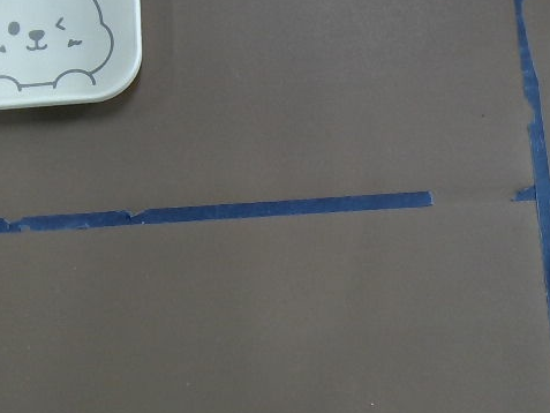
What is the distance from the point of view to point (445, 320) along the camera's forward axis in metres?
0.335

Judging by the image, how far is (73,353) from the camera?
34.4 cm

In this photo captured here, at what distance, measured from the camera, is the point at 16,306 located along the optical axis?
0.348 metres

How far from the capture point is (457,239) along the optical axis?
0.339 metres

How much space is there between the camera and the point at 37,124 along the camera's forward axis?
14.09 inches

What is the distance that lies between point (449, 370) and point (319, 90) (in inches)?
7.73

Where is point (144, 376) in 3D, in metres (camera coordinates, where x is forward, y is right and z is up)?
(0.341, -0.081, -0.106)

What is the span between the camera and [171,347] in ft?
1.121

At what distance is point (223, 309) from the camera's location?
0.342m

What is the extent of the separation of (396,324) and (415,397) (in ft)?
0.148

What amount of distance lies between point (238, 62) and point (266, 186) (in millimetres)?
86

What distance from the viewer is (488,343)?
333 millimetres

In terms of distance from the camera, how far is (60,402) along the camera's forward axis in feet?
1.121

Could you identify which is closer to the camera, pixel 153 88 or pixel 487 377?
pixel 487 377

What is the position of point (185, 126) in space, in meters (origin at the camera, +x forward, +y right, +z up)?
(0.354, -0.060, 0.053)

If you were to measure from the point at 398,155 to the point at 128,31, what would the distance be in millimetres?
199

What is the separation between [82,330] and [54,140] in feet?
0.412

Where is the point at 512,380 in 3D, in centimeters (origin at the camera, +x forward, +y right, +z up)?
(33.0, 14.7, -10.7)

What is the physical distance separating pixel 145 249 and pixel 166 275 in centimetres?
2.1
